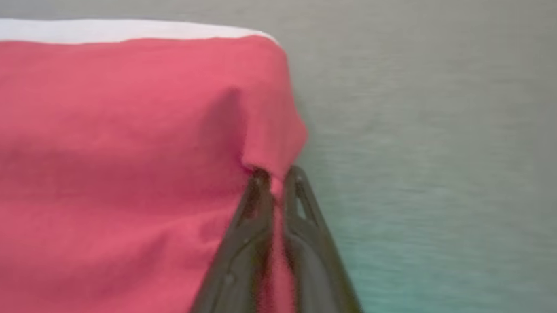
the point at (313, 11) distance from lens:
23.3 centimetres
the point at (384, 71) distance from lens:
19.9 centimetres
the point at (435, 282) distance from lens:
13.6 centimetres
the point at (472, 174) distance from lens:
16.3 centimetres
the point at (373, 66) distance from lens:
20.1 centimetres
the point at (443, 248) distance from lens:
14.4 centimetres
